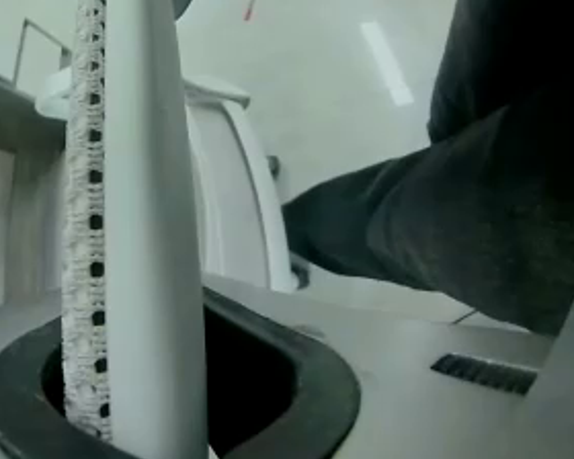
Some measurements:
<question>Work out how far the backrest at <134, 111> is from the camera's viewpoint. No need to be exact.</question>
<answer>6 cm</answer>
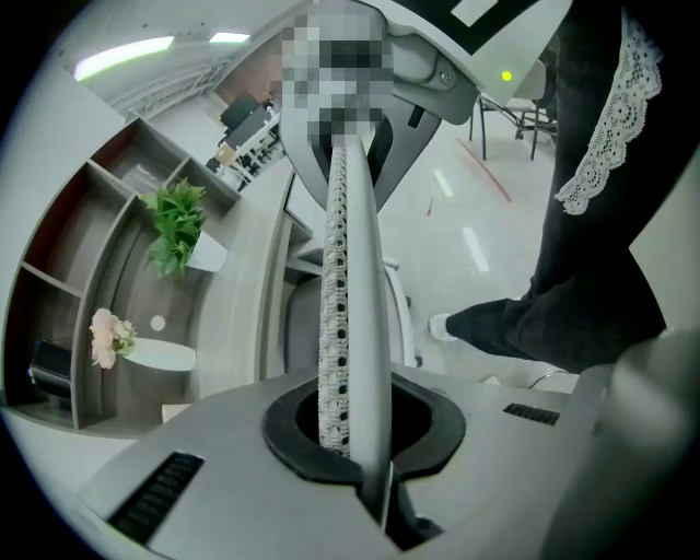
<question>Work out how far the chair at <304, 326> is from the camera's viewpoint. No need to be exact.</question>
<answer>69 cm</answer>
